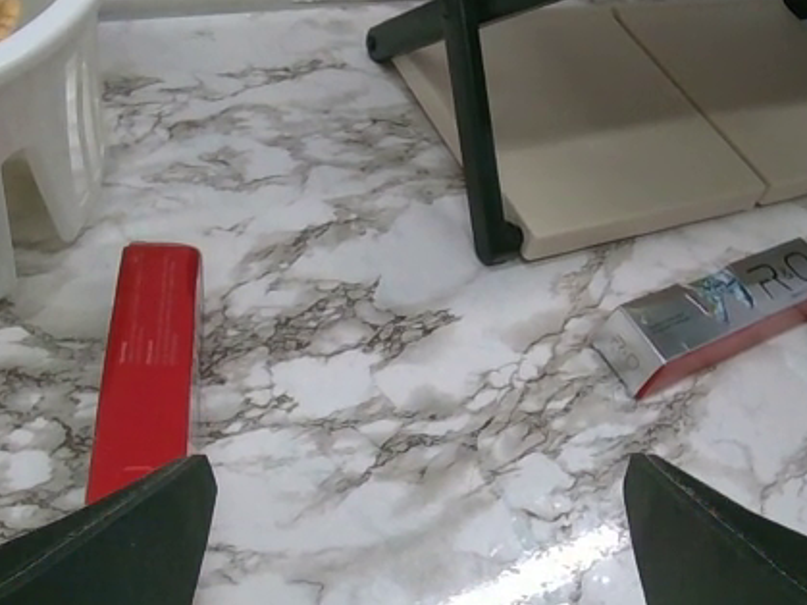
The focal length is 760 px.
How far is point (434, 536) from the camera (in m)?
0.397
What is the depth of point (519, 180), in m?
0.527
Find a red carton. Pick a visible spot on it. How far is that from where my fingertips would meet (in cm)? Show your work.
Where the fingertips would meet: pixel (411, 470), depth ≈ 14.9 cm
Red carton: pixel (151, 376), depth ≈ 35.3 cm
Ahead = object depth - fingertip depth = 35.3 - 14.9 = 20.4 cm
Right of the fingertips ≈ -13.1 cm
Down from the fingertips ≈ -1.8 cm
Straight-line distance = √(ahead² + right² + down²) = √(20.4² + (-13.1)² + (-1.8)²) = 24.3 cm
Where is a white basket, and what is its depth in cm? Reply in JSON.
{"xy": [22, 97], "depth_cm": 31.7}
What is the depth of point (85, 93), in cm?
42.6
